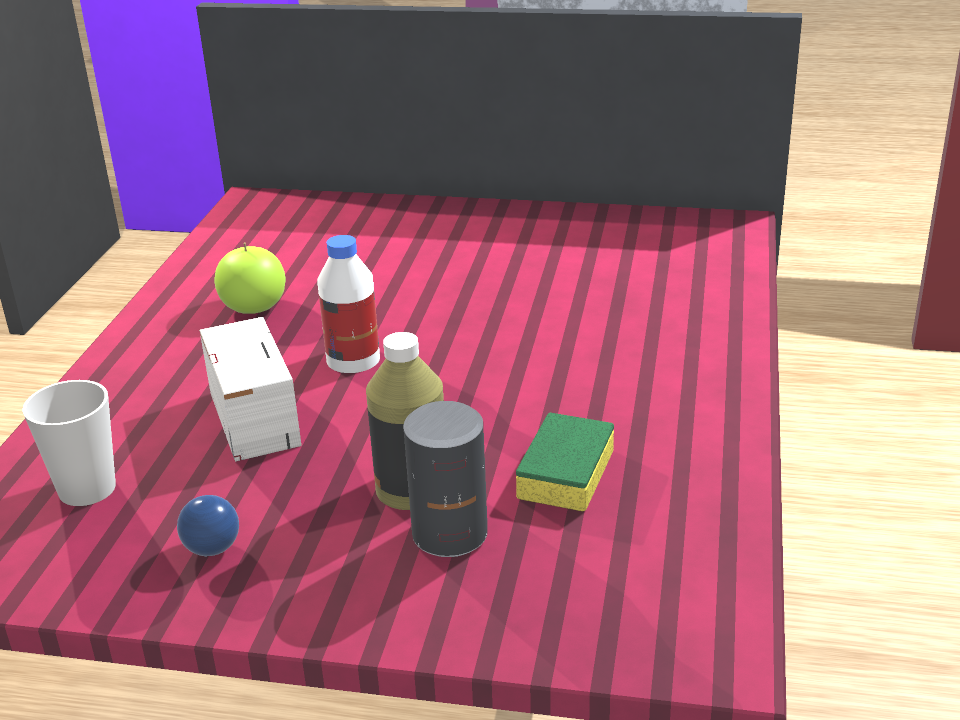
Question: Could you work out the distance between the ball near (208, 525) and pixel (332, 19)?
A) 81.3 centimetres B) 38.5 centimetres C) 55.9 centimetres
Answer: A

Question: Let me check the distance from the bottle near (348, 308) to pixel (418, 532).
A) 31.3 centimetres B) 14.8 centimetres
Answer: A

Question: how far away is pixel (70, 405) from the camera in this shot
A) 115.5 centimetres B) 61.7 centimetres C) 32.9 centimetres D) 17.6 centimetres
Answer: A

Question: distance from the cup near (74, 442) to the sponge near (565, 461)?
A) 22.1 centimetres B) 43.7 centimetres
Answer: B

Question: For this image, determine the depth of the cup near (74, 442).
A) 184.4 centimetres B) 110.1 centimetres
Answer: B

Question: So is the ball near (208, 525) further from the camera than 51 centimetres, would you say?
A) Yes B) No
Answer: A

